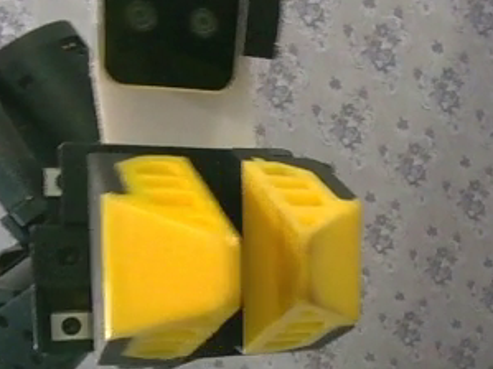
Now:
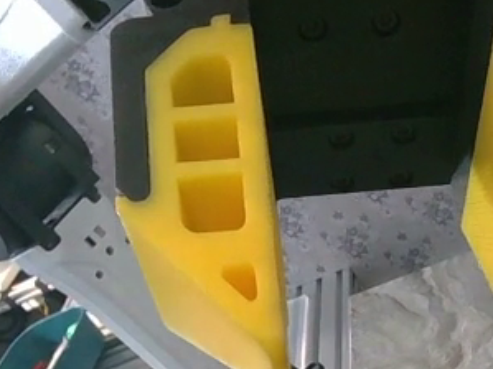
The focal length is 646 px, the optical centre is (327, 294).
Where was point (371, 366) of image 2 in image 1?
out of view
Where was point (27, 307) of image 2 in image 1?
out of view
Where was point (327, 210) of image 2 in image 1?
out of view
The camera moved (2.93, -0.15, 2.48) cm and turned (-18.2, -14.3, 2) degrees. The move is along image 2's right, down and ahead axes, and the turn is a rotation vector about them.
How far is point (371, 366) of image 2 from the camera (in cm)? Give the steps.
In image 1: out of view, so can't triangulate
Depth by eye ≈ 69.1 cm
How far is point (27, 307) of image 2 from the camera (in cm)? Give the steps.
In image 1: out of view, so can't triangulate
Depth by eye ≈ 133.6 cm
